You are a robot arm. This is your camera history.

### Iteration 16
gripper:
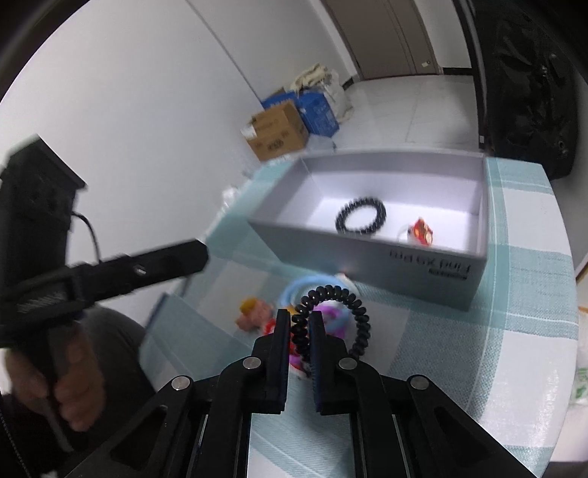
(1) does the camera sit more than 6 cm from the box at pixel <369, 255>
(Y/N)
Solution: Y
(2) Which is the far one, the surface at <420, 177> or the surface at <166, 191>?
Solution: the surface at <166, 191>
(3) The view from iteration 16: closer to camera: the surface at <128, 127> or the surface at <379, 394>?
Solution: the surface at <379, 394>

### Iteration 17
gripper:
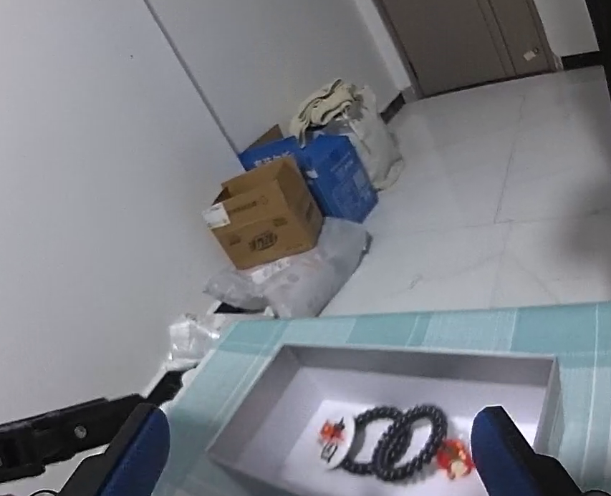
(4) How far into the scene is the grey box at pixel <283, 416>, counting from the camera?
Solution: 28.9 cm
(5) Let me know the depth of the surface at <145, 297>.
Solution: 114.8 cm
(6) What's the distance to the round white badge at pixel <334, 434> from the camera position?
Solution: 26.5 cm

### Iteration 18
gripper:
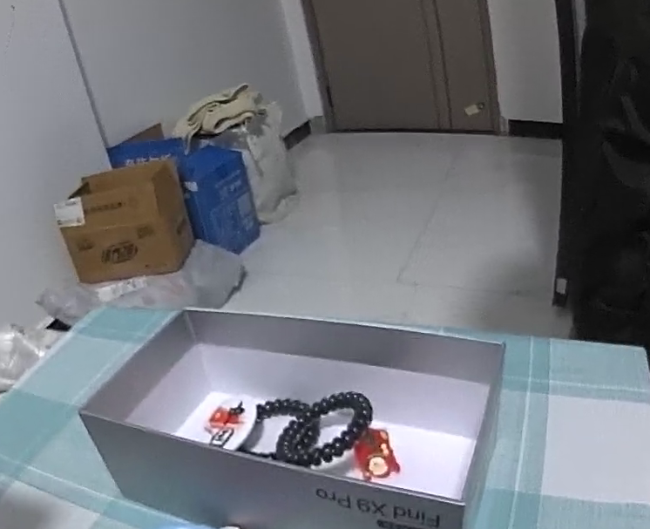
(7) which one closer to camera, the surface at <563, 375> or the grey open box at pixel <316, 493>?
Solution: the grey open box at pixel <316, 493>
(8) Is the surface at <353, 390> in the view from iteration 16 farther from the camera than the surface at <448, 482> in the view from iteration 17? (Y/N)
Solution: N
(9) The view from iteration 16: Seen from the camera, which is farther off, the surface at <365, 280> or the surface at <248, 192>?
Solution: the surface at <248, 192>
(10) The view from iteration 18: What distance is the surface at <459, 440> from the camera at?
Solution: 26.6 cm
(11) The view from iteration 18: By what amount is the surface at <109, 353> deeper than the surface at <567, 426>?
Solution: 12.4 cm
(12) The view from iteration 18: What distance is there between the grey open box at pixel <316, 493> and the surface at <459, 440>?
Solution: 10.9 cm
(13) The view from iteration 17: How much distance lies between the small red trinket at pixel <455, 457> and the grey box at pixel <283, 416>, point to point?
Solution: 12.4 cm
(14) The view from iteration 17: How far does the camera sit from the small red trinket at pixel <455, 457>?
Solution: 21.3 cm
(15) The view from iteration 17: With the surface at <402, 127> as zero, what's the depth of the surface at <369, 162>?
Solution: -63.0 cm
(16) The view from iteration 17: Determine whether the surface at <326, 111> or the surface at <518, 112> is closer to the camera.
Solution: the surface at <326, 111>
